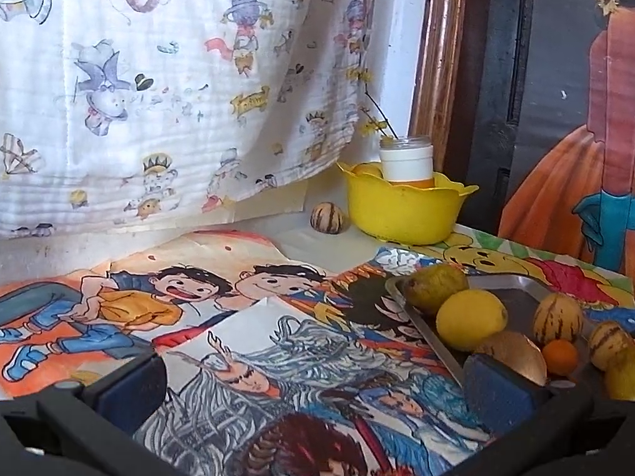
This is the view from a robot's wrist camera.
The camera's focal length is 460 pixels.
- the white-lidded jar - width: 0.078 metres
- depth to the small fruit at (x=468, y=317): 0.363 metres
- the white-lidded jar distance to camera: 0.661 metres
